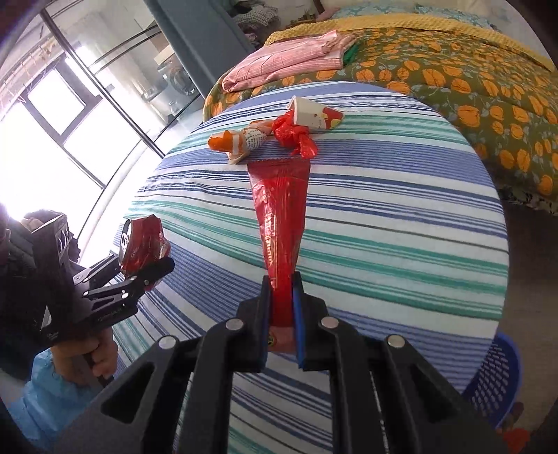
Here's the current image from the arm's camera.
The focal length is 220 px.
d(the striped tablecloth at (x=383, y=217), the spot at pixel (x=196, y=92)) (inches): 98
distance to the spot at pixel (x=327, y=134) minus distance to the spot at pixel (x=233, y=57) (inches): -42
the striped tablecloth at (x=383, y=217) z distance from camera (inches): 7
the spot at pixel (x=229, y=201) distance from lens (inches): 11
